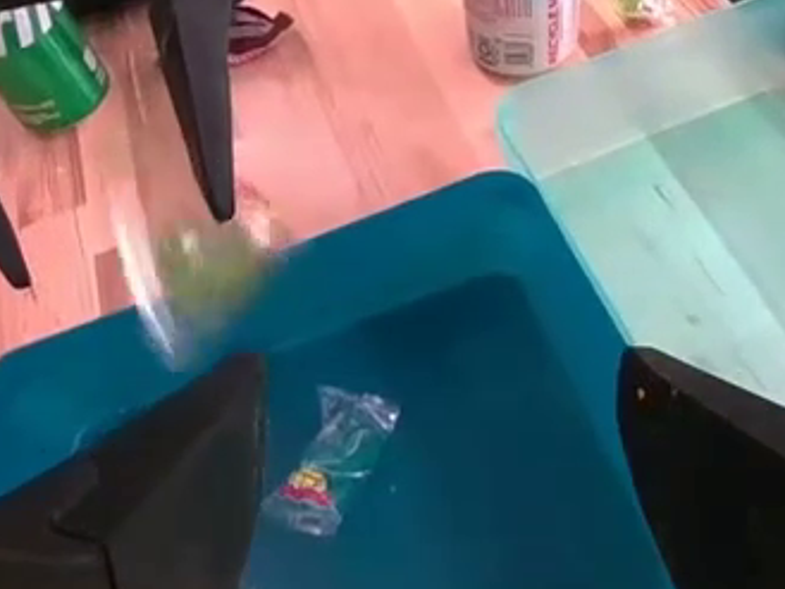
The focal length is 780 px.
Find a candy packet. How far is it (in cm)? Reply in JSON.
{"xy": [304, 506], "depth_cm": 34.0}
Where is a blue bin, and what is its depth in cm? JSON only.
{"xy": [430, 308], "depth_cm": 38.5}
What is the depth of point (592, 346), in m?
0.319
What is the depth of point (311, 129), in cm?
46.6
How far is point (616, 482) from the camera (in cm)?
32.4
